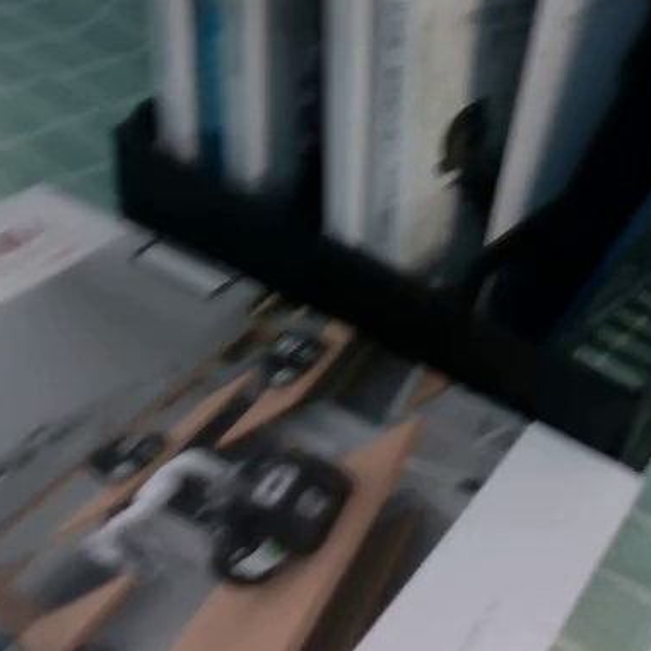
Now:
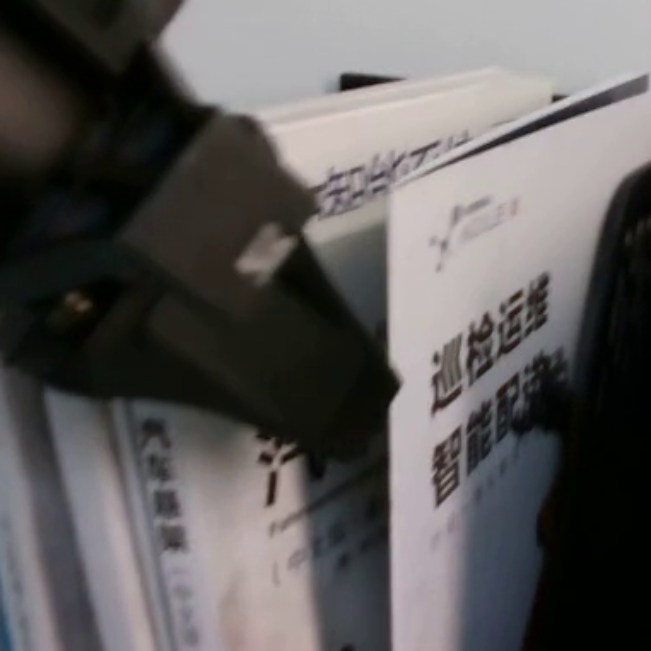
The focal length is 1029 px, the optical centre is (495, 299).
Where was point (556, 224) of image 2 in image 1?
out of view
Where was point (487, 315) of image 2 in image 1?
out of view
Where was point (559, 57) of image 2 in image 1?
out of view
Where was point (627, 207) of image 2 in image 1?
out of view
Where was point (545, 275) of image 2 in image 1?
out of view
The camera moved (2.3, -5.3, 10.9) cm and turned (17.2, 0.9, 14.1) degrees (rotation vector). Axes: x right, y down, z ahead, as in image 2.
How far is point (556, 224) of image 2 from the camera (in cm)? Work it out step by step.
In image 1: out of view, so can't triangulate
Depth by eye ≈ 32.5 cm
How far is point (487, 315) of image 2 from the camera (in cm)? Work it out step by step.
In image 1: out of view, so can't triangulate
Depth by eye ≈ 29.1 cm
